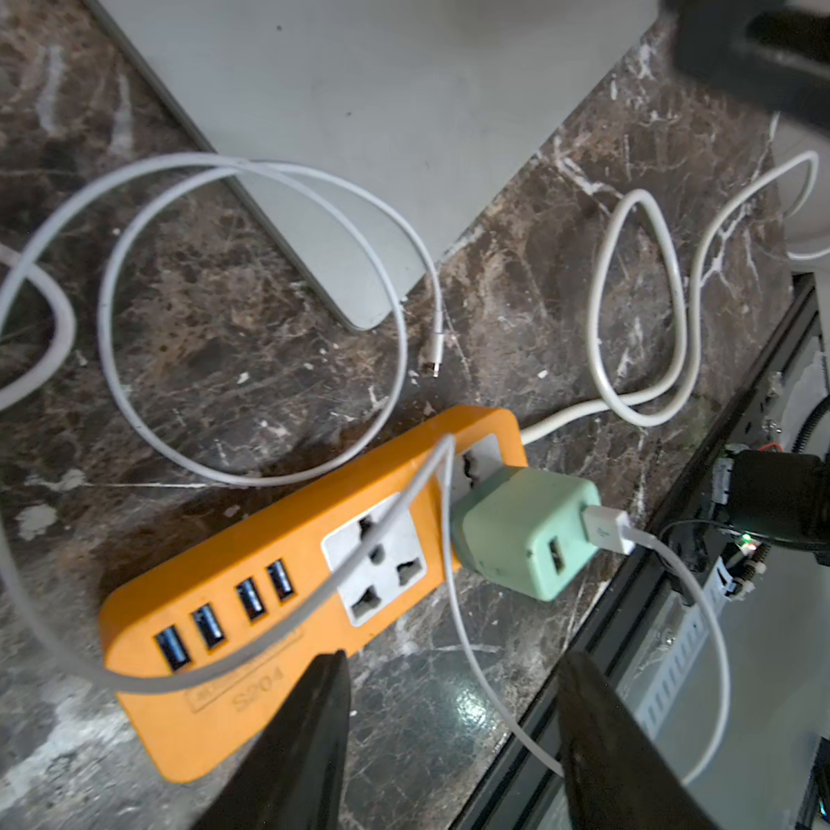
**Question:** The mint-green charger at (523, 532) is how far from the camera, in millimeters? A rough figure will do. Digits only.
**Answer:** 151

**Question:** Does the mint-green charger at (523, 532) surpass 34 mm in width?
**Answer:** Yes

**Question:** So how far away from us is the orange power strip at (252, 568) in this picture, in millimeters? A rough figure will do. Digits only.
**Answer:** 139

